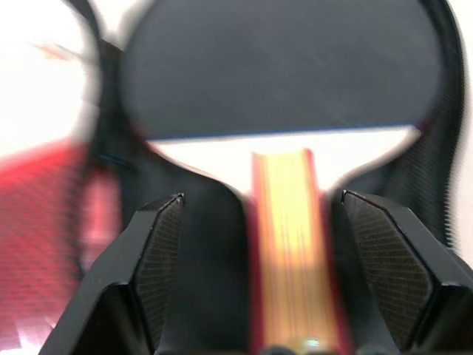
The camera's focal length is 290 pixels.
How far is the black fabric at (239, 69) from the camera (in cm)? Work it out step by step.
Actual span: about 16.6 cm
Opposite edges: (122, 69), (443, 69)
Span in the image = 443 - 122 = 321 px
Depth = focal length * actual span / span in the image = 290 * 16.6 / 321 = 15.0 cm
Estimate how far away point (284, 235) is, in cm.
10.7
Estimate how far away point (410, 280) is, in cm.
6.7
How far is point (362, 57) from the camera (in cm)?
14.3
